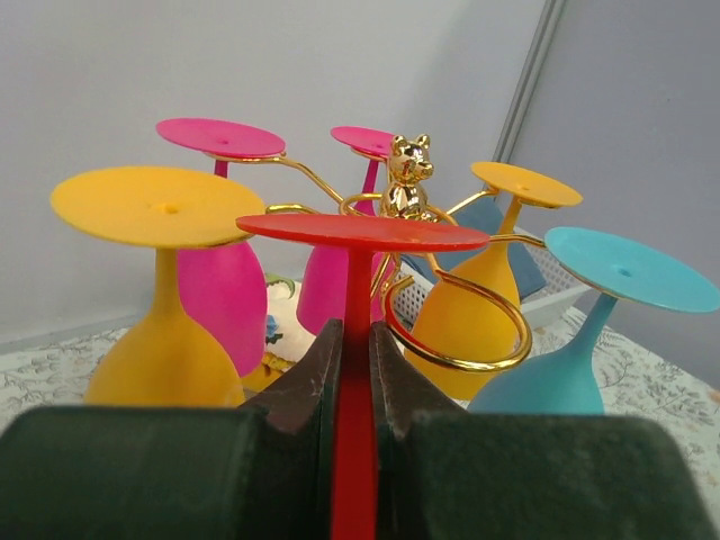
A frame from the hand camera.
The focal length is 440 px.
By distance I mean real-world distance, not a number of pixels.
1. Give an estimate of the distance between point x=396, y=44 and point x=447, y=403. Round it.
Approx. 66 centimetres.
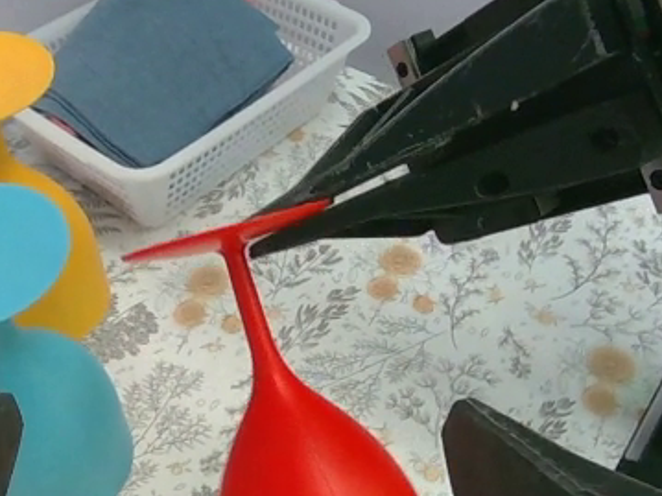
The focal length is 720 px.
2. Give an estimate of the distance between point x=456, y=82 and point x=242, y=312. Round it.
Approx. 10 centimetres.
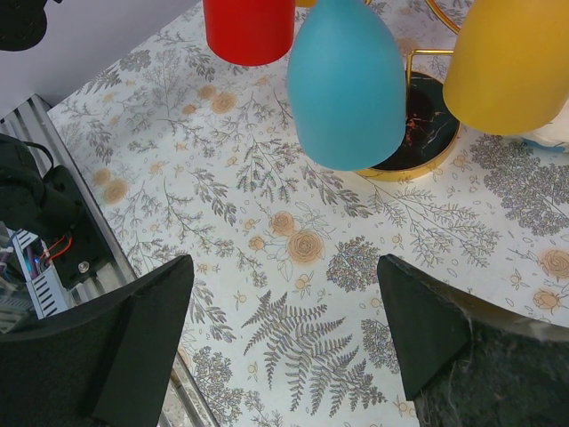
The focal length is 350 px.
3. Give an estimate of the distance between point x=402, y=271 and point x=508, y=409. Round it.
Approx. 6 centimetres.
